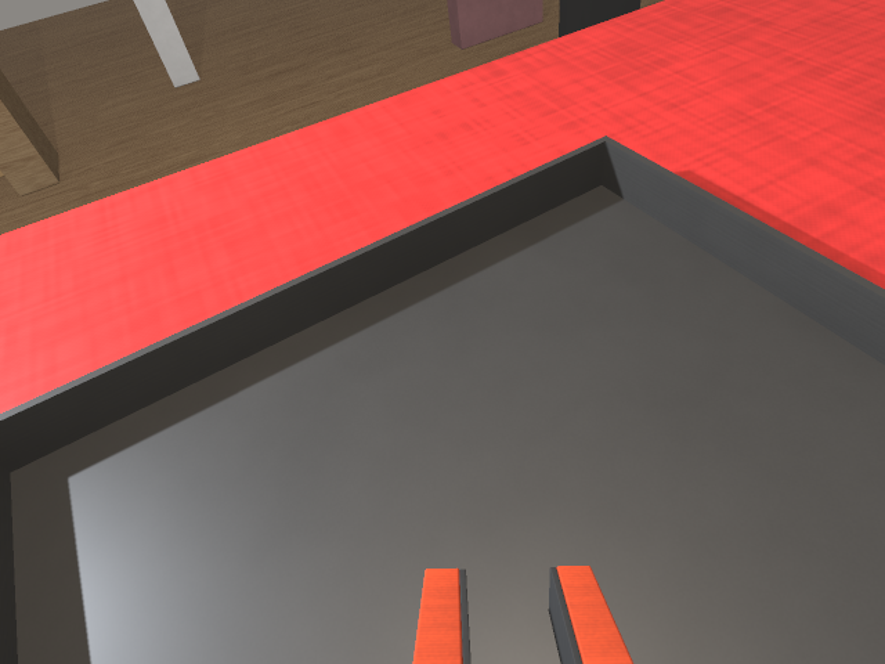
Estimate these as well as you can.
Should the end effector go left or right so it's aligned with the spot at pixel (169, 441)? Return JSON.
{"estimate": "left"}

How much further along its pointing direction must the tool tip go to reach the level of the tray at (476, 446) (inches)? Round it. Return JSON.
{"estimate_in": 3}

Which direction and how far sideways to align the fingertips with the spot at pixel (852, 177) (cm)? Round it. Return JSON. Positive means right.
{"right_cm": 17}

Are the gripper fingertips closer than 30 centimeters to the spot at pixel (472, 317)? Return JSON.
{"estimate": true}

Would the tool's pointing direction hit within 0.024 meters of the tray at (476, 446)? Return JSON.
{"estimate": true}

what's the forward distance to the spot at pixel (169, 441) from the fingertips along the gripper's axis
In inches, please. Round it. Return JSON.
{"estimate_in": 4}

